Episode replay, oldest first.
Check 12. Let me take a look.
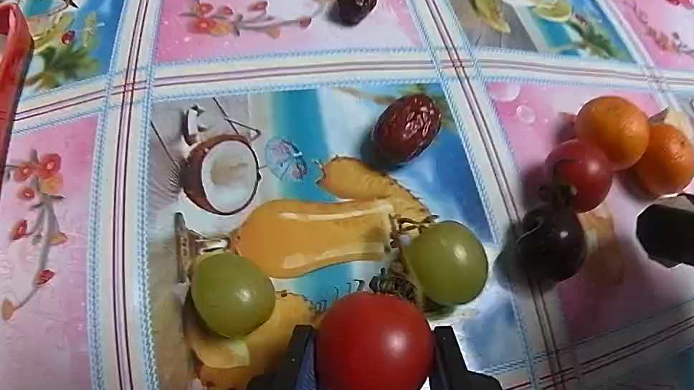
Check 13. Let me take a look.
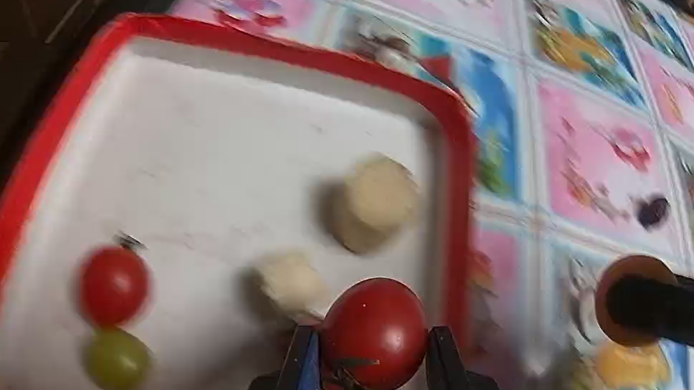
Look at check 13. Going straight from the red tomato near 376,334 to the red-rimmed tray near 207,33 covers 0.183 m.
